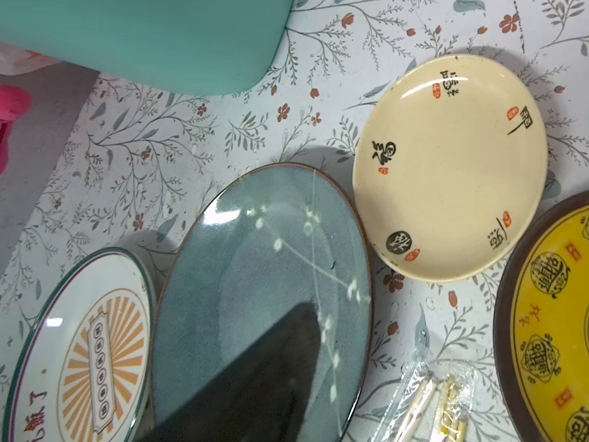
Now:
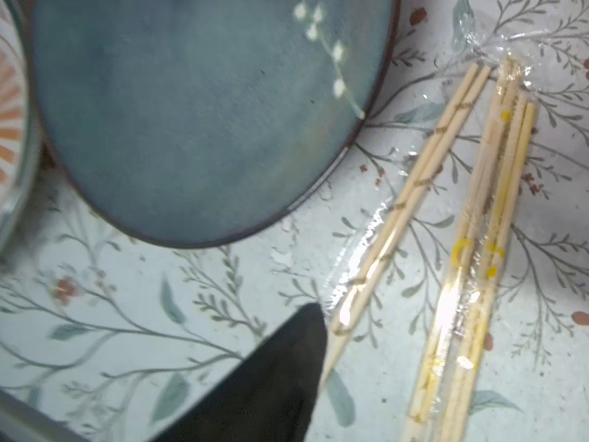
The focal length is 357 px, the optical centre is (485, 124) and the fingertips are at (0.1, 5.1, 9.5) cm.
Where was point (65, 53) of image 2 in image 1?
[173, 332]
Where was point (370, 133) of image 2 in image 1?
[356, 422]
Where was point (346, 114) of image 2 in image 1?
[336, 418]
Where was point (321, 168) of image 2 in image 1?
out of view
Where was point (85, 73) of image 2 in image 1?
[182, 347]
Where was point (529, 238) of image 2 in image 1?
out of view
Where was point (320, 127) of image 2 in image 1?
[319, 425]
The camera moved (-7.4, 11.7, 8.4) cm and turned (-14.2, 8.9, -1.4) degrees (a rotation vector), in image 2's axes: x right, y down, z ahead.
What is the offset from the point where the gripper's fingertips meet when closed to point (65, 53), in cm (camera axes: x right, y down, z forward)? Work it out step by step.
In image 1: (173, 332)
Lens distortion: small, but non-square pixels can throw off triangulation
Depth ≈ 19.2 cm
Right of the camera ≈ -22.7 cm
Down from the camera ≈ -3.5 cm
Offset = (right, down, depth) - fingertips = (-22.7, -3.5, 19.2) - (0.1, 5.1, 9.5) = (-22.8, -8.6, 9.7) cm
Is that point where the fingertips would close? no
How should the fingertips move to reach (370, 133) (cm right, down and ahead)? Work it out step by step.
In image 1: (356, 422)
Lens distortion: small, but non-square pixels can throw off triangulation
Depth ≈ 17.7 cm
Right of the camera = (x - centre x) · depth / focal length = (370 - 485) · 17.7 / 357 = -5.7 cm
Down from the camera = (y - centre y) · depth / focal length = (133 - 124) · 17.7 / 357 = 0.4 cm
Offset = (right, down, depth) - fingertips = (-5.7, 0.4, 17.7) - (0.1, 5.1, 9.5) = (-5.8, -4.7, 8.2) cm
Is that point where the fingertips would close? no
